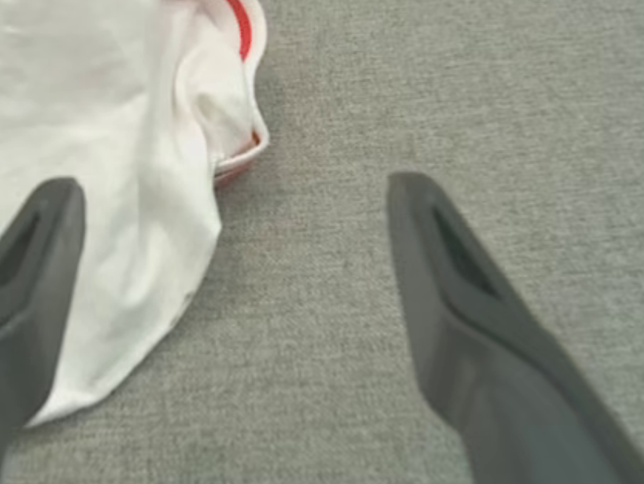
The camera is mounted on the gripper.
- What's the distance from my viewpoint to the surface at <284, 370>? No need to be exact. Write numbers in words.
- one hundred sixty millimetres
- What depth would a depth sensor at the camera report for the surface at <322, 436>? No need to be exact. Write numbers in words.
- one hundred fifty-three millimetres
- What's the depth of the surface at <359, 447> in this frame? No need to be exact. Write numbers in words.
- one hundred fifty-two millimetres
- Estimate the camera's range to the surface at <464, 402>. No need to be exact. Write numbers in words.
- eighty-nine millimetres
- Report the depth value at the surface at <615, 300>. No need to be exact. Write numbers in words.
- one hundred sixty-nine millimetres
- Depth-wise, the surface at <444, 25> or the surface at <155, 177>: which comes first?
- the surface at <155, 177>
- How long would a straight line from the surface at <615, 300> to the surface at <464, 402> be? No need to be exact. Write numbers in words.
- ninety-two millimetres
